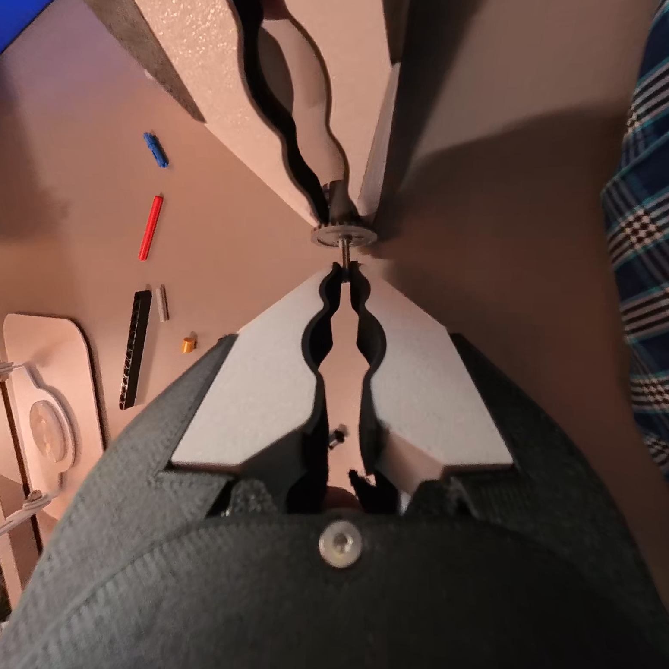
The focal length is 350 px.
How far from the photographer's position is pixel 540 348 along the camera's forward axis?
0.13 metres

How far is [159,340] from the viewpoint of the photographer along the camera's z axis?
254 millimetres

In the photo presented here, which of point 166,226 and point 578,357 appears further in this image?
point 166,226

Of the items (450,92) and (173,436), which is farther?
(450,92)

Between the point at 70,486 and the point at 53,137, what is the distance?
0.33 metres

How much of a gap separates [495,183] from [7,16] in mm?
365

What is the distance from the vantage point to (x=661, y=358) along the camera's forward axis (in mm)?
90

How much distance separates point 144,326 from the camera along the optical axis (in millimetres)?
255

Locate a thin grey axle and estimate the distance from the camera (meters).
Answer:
(346, 255), 0.139 meters

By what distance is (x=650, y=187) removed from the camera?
80mm

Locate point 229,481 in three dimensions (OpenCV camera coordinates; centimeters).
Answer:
(-1.8, 2.5, 6.5)

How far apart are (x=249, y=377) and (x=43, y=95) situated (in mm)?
338

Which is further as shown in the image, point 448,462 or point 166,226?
point 166,226

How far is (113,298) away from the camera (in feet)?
0.89

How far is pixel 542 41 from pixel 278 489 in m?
0.16

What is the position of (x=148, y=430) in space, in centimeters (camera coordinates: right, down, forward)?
(-3.7, 1.9, 7.3)

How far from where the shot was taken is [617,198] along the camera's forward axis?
88mm

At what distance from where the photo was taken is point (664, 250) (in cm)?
8.2
